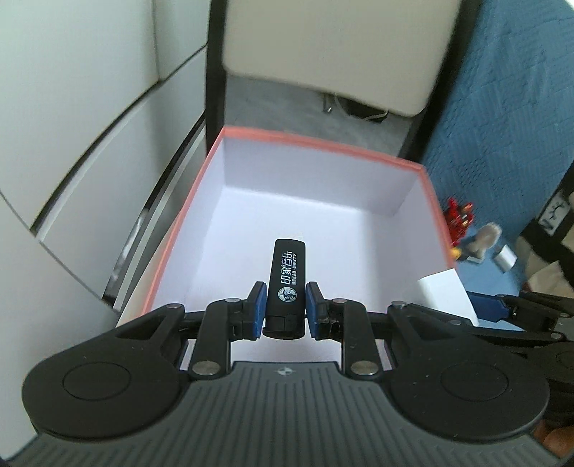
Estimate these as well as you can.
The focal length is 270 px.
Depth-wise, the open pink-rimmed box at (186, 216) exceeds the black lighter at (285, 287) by 12.8cm.
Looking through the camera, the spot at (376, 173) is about 38.9cm away.
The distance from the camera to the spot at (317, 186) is 42.1cm.
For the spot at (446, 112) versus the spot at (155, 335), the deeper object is the spot at (446, 112).
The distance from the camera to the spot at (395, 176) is 38.9cm.
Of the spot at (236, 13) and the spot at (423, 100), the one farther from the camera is the spot at (423, 100).
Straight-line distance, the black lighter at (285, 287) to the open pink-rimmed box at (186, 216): 17.5cm.
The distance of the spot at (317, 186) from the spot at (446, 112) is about 23.2cm.
